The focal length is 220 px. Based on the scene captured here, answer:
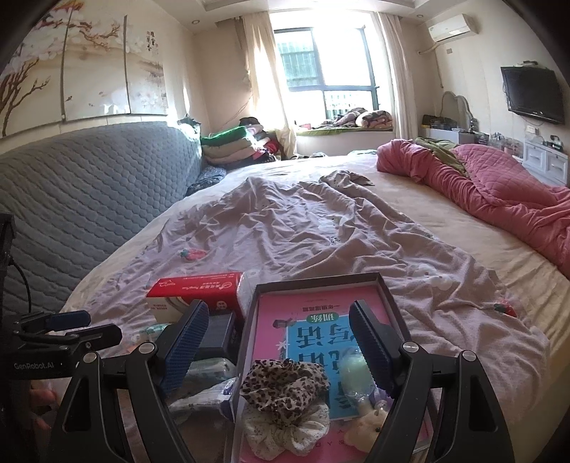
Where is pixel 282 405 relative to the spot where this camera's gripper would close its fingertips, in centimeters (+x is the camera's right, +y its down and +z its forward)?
(0.0, 12.2, 4.5)

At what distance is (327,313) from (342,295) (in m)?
0.047

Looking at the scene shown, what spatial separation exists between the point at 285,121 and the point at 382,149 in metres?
1.689

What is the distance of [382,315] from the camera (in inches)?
12.27

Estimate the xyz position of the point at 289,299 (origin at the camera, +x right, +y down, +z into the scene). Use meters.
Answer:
(0.015, 0.097, 0.377)

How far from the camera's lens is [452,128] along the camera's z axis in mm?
2036

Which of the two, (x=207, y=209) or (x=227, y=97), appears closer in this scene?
(x=207, y=209)

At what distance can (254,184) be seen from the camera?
2.789 ft

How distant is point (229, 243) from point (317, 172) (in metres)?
0.805

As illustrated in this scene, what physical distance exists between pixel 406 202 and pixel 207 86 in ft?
9.672

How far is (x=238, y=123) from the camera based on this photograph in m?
2.522

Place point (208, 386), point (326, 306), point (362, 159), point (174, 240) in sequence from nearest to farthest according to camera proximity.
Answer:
point (208, 386) → point (326, 306) → point (174, 240) → point (362, 159)

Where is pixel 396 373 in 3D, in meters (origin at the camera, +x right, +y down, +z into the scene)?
(0.042, 0.048, 0.062)

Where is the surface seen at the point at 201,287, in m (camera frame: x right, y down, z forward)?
(-0.128, 0.070, 0.332)

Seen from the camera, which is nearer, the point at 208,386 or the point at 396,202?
the point at 208,386

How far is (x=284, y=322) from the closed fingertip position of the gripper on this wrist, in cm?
22.4

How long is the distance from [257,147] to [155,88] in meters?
1.131

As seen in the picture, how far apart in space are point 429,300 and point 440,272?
101 millimetres

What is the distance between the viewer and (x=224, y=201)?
2.611 ft

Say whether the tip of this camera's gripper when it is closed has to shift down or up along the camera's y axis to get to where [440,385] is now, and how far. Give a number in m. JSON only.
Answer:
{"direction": "down", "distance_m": 0.019}

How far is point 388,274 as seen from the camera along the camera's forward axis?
0.394m

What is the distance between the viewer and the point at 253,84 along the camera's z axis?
2.202m

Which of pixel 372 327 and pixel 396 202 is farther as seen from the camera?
pixel 396 202

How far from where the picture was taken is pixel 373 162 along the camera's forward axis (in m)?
1.361

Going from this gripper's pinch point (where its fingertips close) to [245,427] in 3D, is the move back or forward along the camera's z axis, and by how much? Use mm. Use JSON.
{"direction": "forward", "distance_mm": 41}

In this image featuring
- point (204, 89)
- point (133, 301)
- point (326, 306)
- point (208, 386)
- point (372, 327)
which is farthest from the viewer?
point (204, 89)

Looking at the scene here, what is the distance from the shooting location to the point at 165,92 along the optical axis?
4.765 ft
